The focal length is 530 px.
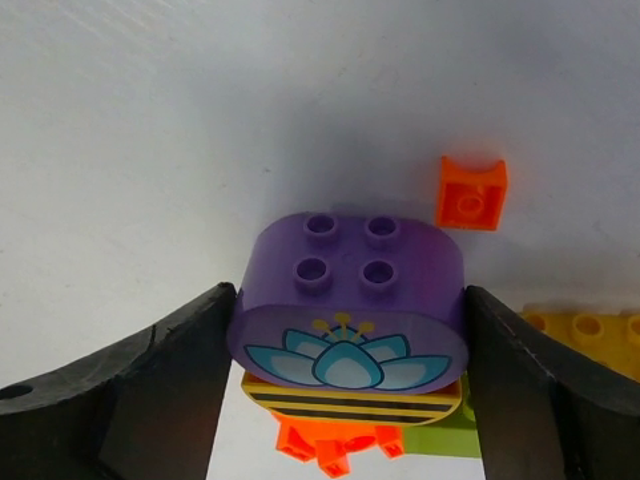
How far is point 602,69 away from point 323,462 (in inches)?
6.67

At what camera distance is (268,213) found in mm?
147

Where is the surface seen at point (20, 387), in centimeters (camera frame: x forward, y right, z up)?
(8.4, -4.6, -2.3)

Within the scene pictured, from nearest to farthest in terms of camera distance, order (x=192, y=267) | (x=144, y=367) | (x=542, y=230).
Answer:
1. (x=144, y=367)
2. (x=542, y=230)
3. (x=192, y=267)

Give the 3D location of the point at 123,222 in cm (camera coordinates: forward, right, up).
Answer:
(15.9, -5.8, 0.5)

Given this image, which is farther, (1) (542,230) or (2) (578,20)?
(1) (542,230)

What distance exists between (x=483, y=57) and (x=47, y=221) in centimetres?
13.4

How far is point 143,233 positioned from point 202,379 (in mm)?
58

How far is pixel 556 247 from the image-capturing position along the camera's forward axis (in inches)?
5.47

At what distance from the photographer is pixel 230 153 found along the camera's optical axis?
13.4 centimetres

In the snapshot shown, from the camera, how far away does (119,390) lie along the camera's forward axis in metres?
0.082

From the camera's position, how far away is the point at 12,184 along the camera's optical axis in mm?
155

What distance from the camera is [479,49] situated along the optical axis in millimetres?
104

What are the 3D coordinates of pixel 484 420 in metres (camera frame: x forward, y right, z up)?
(0.115, 0.037, -0.041)

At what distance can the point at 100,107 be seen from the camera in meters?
0.131

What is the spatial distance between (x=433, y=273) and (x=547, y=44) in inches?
2.28

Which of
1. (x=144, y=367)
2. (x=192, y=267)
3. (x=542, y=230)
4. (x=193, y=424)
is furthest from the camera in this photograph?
(x=192, y=267)

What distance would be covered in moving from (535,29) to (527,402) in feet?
0.233

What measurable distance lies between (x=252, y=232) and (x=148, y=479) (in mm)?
75

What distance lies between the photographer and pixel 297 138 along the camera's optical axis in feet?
0.419

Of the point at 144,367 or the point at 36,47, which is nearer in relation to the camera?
the point at 144,367

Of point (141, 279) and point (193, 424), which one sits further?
point (141, 279)

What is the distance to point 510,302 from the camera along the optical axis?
158 millimetres
